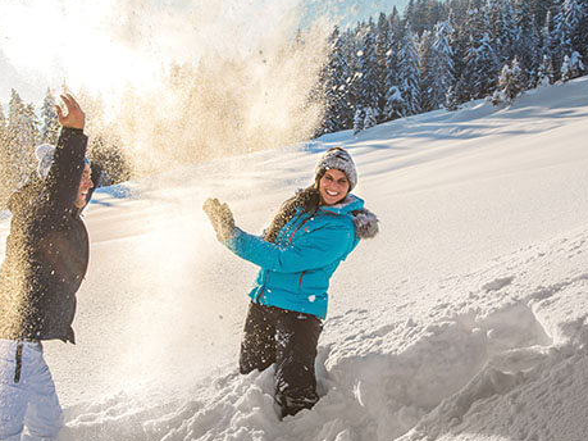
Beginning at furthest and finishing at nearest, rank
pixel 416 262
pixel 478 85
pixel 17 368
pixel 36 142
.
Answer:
pixel 478 85, pixel 36 142, pixel 416 262, pixel 17 368

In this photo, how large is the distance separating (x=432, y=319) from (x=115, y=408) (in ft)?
5.58

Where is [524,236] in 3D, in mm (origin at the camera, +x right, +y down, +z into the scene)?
(1818, 127, 4021)

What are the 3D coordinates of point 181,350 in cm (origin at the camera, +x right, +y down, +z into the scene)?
(-79, 91, 358)

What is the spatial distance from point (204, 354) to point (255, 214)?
4.61 meters

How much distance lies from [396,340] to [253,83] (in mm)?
11403

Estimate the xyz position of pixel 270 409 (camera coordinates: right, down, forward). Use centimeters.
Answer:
(-10, 83, 223)

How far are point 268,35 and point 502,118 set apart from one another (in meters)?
13.0

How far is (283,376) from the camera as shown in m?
2.31

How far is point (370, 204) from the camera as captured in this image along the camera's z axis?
714 cm

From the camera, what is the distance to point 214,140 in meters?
29.3

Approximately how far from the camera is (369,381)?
2127 millimetres

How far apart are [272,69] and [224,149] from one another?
55.1 feet

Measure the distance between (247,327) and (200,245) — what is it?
3.69 metres

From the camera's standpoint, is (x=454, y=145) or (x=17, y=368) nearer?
(x=17, y=368)

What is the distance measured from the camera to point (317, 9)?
35.2ft

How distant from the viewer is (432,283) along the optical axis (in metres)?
3.53

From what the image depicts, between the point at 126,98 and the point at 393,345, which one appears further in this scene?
the point at 126,98

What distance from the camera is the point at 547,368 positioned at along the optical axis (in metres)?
1.76

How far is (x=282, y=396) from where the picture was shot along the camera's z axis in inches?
89.5

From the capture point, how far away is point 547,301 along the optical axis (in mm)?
2183

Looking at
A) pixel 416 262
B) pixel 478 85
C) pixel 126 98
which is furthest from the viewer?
pixel 478 85

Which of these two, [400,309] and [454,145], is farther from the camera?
[454,145]
